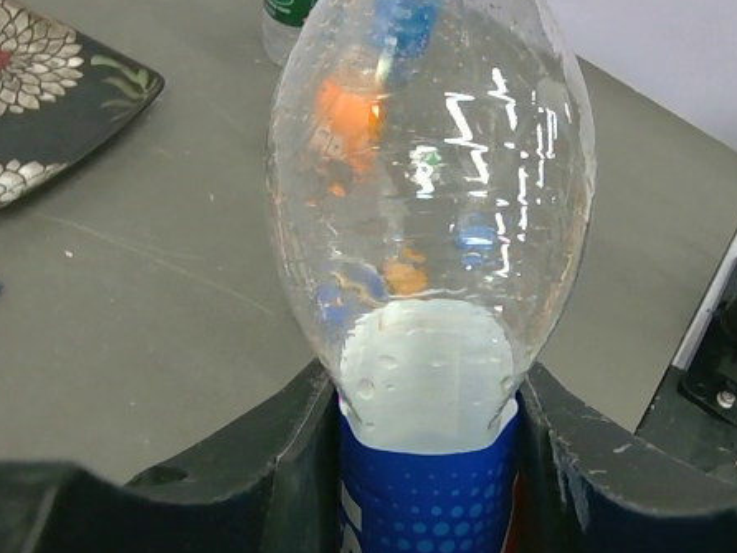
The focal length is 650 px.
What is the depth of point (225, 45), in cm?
63.7
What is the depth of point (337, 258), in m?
0.089
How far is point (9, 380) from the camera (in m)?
0.397
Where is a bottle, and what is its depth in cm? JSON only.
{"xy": [432, 134], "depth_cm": 8.7}
